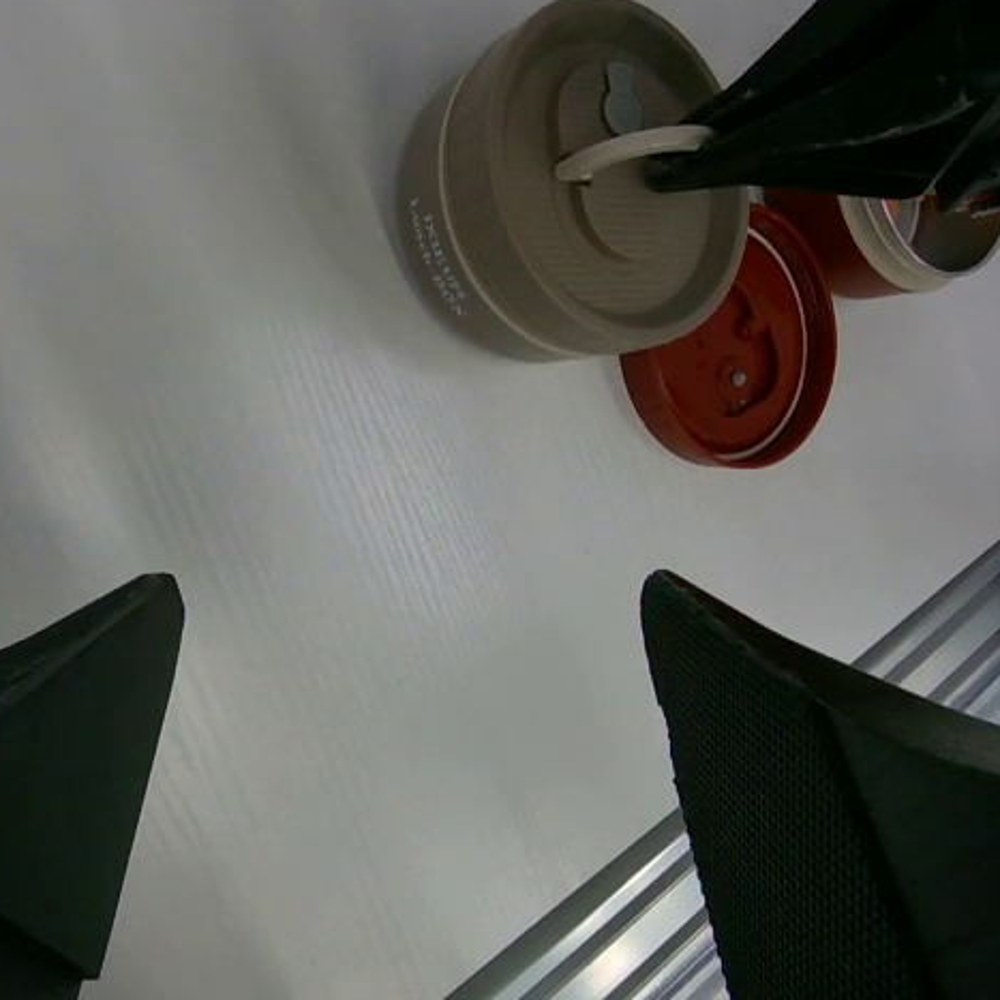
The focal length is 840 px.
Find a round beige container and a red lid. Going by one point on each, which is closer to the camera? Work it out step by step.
Round beige container: pixel (551, 270), depth ≈ 26.5 cm
Red lid: pixel (733, 395), depth ≈ 37.6 cm
Comparison: 26.5 < 37.6
Answer: round beige container
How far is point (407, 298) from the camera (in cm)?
30.9
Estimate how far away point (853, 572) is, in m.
0.429
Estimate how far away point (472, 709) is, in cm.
32.7
